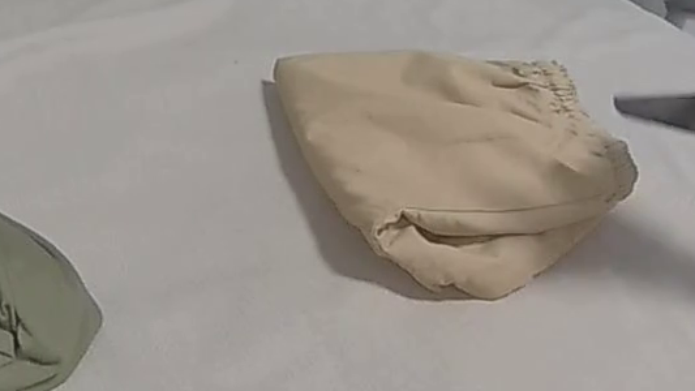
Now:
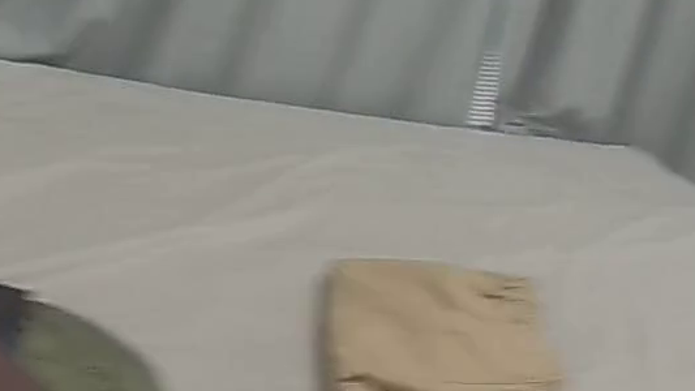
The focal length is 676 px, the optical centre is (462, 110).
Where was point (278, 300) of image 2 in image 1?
[220, 120]
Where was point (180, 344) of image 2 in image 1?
[93, 203]
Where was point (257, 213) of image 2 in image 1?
[155, 7]
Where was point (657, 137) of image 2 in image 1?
out of view
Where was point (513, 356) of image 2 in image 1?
[574, 173]
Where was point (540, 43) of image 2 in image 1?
out of view
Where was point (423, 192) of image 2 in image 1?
out of view
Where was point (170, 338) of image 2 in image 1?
[74, 194]
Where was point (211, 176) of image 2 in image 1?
out of view
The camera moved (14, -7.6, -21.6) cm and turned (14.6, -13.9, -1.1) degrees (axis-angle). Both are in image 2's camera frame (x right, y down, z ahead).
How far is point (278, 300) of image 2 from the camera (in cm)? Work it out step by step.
Same point in image 1: (220, 120)
Lens distortion: too large to triangulate
Estimated depth ≈ 70.4 cm
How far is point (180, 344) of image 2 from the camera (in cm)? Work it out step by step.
Same point in image 1: (93, 203)
Lens distortion: too large to triangulate
Estimated depth ≈ 58.2 cm
